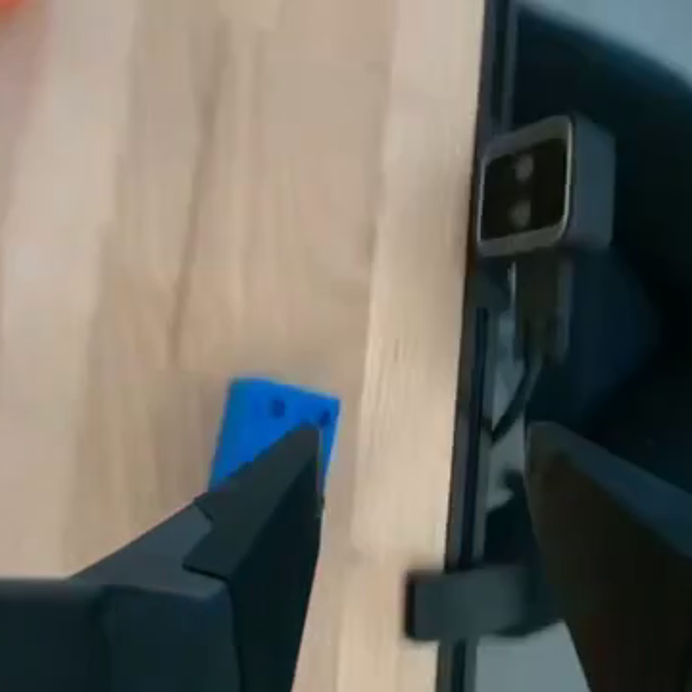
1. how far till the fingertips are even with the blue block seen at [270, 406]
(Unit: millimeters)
83mm.
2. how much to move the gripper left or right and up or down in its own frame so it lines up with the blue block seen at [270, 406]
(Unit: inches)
1.6in to the left / 1.1in down.
